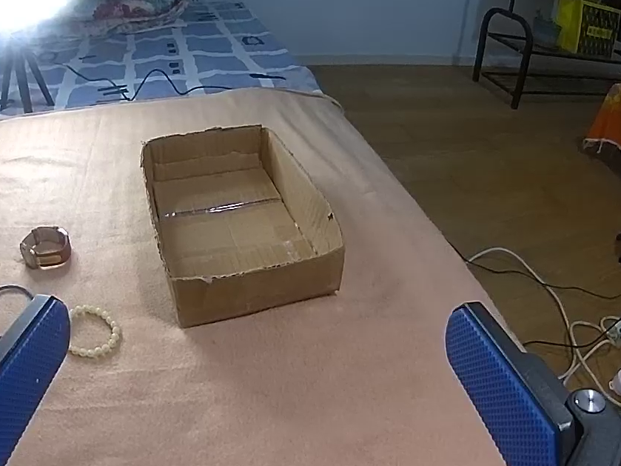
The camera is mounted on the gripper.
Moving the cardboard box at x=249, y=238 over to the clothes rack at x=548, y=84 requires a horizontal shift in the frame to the right.
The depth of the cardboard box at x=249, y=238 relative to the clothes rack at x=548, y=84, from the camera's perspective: closer.
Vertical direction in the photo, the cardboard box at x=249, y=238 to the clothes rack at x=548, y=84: up.
